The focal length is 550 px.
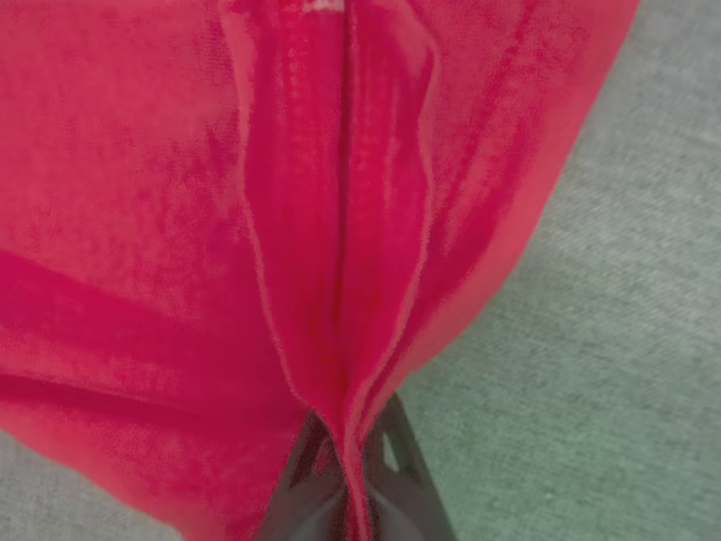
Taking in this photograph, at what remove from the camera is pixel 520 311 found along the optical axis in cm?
10.7

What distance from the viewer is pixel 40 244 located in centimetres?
11.5

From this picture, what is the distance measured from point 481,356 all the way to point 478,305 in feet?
0.037

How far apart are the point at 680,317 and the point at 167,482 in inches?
4.20

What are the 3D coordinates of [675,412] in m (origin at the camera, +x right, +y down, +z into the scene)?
(0.061, 0.027, 0.105)

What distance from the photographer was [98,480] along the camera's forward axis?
0.376ft

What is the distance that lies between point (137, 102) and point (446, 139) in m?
0.062

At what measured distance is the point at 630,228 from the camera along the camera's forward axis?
10.6 cm

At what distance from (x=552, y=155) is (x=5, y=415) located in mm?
125

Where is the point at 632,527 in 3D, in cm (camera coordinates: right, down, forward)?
(5.4, 5.1, 10.6)

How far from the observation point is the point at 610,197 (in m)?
0.106

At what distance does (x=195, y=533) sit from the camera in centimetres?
11.1

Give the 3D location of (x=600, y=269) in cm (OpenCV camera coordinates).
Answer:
(4.6, 0.0, 10.6)

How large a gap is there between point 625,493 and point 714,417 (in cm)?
2.2

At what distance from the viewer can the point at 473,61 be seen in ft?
0.340

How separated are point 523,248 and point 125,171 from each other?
80 mm

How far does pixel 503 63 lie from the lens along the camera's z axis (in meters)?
0.103

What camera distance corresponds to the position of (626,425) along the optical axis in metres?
0.106
